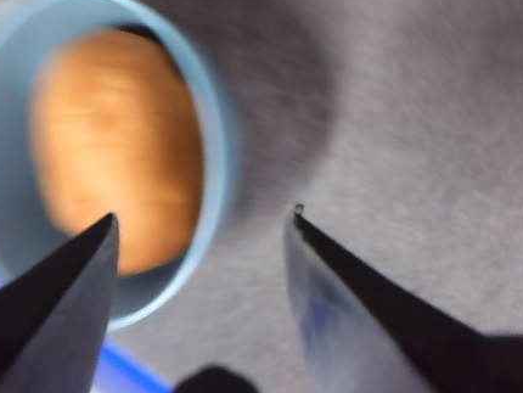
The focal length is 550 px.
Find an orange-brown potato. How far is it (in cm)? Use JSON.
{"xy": [116, 134], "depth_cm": 18.2}
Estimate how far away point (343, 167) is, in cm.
20.2
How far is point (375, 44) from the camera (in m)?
0.20
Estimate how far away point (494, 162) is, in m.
0.18
